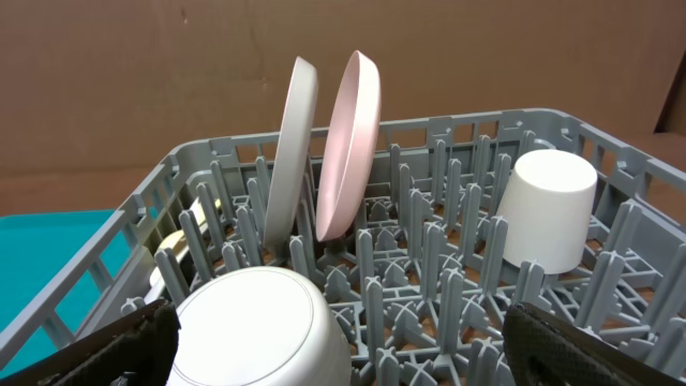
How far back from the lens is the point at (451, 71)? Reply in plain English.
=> The point at (451, 71) sits 0.555 metres from the camera.
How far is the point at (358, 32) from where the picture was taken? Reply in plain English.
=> The point at (358, 32) appears at a camera distance of 0.533 metres.
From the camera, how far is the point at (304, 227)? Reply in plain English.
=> The point at (304, 227) has a depth from the camera of 0.320 metres.
